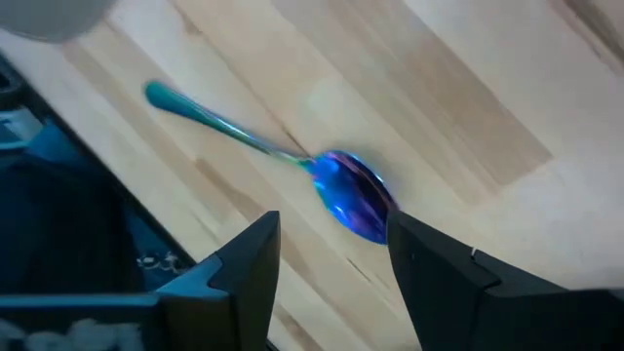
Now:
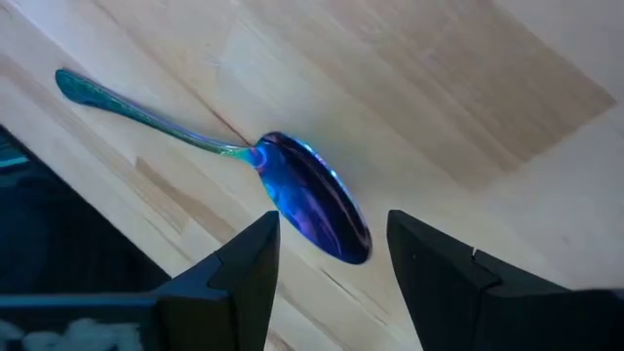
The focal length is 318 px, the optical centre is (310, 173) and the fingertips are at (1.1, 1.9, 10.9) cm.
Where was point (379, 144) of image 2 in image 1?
[412, 165]
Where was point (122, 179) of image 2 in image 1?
[176, 174]
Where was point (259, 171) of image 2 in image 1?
[314, 177]
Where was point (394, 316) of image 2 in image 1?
[400, 304]
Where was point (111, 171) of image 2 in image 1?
[166, 165]
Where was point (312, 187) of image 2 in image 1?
[363, 193]
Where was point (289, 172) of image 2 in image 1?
[343, 180]
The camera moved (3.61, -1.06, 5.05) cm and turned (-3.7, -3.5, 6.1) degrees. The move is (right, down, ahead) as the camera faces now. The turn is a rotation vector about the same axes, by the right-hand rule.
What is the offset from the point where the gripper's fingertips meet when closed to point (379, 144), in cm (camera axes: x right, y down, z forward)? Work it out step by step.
Same point in image 1: (412, 165)
Lens distortion: small
Corrected for the turn = (412, 165) rotated by (3.7, 3.5, -6.1) degrees = (432, 132)
Disparity in x = 432 - 379 = 53 px
Pixels from centre = 432 - 310 = 122 px
Depth = (focal length * move right - pixels from centre * move ahead) / disparity = (318 * 3.61 - 122 * 5.05) / 53 = (1147.98 - 616.1) / 53 = 531.88 / 53 = 10.0 cm
Right of the camera = (x - centre x) * depth / focal length = (379 - 310) * 10.0 / 318 = 2.2 cm
Down from the camera = (y - centre y) * depth / focal length = (144 - 173) * 10.0 / 318 = -0.9 cm
From the fingertips = (right, down, depth) - fingertips = (2.2, -0.9, 10.0) - (1.1, 1.9, 10.9) = (1.1, -2.8, -0.9) cm
Between the fingers? no
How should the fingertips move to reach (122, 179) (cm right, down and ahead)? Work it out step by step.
Same point in image 1: (176, 174)
Lens distortion: small
Corrected for the turn = (176, 174) rotated by (3.7, 3.5, -6.1) degrees = (198, 167)
Disparity in x = 198 - 122 = 76 px
Pixels from centre = 198 - 310 = -112 px
Depth = (focal length * move right - pixels from centre * move ahead) / disparity = (318 * 3.61 - (-112) * 5.05) / 76 = (1147.98 - (-565.6)) / 76 = 1713.58 / 76 = 22.5 cm
Right of the camera: about -13.4 cm
Down from the camera: about 0.5 cm
From the fingertips = (right, down, depth) - fingertips = (-13.4, 0.5, 22.5) - (1.1, 1.9, 10.9) = (-14.5, -1.4, 11.6) cm
Between the fingers? no
